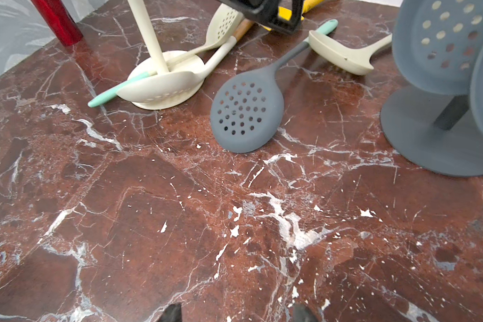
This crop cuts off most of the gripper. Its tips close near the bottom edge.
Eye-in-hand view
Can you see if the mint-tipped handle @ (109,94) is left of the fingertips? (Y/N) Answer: Y
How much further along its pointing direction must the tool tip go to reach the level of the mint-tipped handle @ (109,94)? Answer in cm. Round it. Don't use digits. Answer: Thirty-four centimetres
